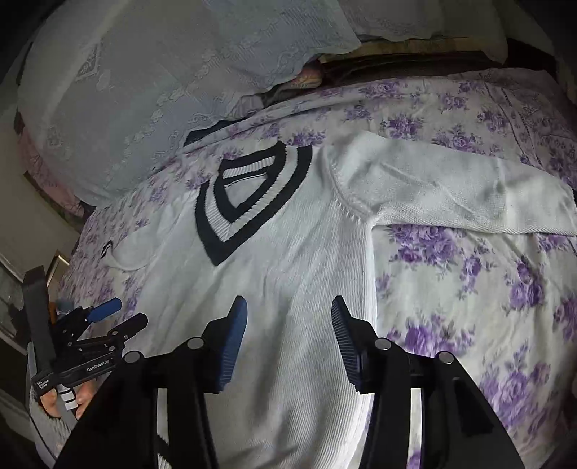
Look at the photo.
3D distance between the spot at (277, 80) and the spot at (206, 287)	18.7 inches
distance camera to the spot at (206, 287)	9.1 inches
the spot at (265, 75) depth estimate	15.9 inches
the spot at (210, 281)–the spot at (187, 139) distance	22.5 inches
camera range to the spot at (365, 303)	6.1 inches
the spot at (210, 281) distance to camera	9.3 inches
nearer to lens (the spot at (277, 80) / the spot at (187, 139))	The spot at (277, 80)
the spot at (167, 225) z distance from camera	14.8 inches
